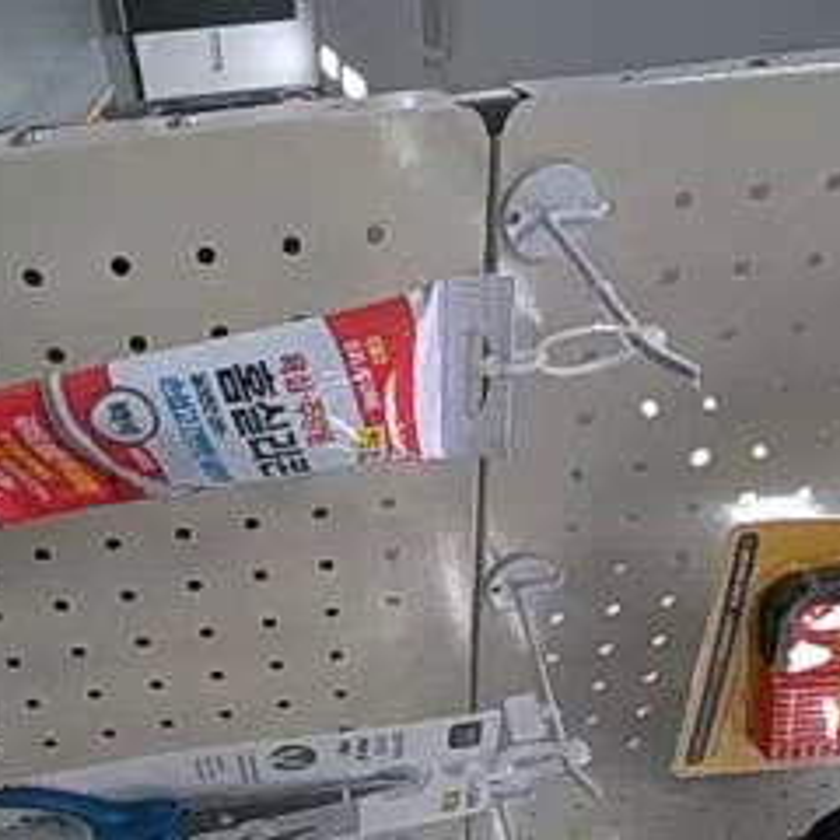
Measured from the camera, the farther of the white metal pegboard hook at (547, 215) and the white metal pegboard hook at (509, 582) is the white metal pegboard hook at (509, 582).
